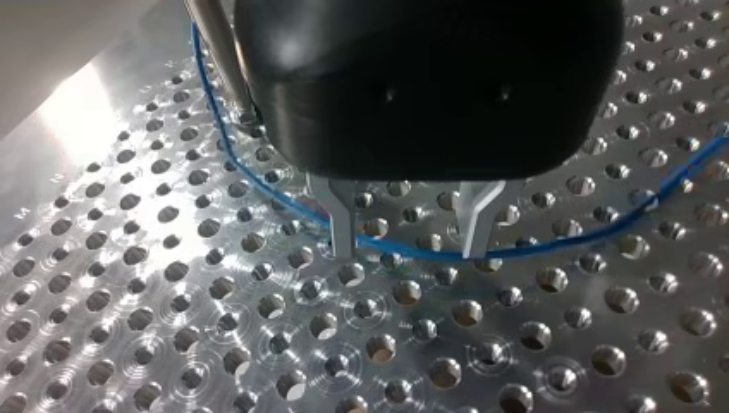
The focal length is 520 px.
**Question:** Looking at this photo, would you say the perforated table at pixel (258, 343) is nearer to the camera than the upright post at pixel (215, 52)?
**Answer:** yes

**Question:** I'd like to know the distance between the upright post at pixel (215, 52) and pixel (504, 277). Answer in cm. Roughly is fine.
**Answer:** 14 centimeters

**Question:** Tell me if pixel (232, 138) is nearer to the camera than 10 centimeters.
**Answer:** no

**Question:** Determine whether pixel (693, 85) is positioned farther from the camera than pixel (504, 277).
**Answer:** yes

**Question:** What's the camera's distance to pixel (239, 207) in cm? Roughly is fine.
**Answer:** 20 centimeters

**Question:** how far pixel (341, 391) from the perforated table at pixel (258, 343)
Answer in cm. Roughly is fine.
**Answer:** 3 centimeters

